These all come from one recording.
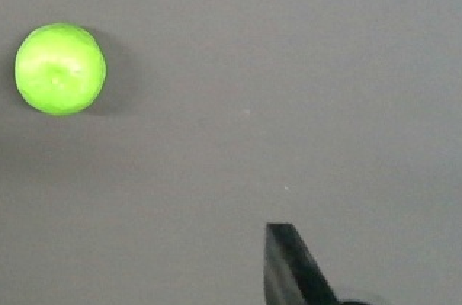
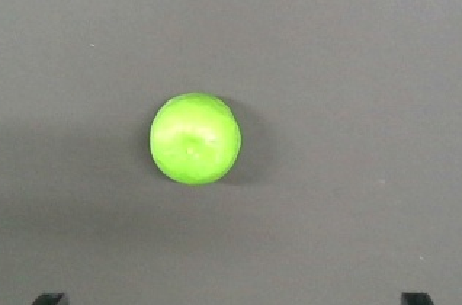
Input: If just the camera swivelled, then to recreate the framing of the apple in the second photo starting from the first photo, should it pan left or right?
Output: Left.
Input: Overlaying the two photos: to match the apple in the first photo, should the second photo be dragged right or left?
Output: Left.
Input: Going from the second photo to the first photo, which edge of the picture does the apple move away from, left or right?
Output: Right.
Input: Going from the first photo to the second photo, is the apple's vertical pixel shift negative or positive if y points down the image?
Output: Positive.
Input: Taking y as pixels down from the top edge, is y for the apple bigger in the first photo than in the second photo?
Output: No.
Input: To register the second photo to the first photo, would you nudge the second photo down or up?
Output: Up.
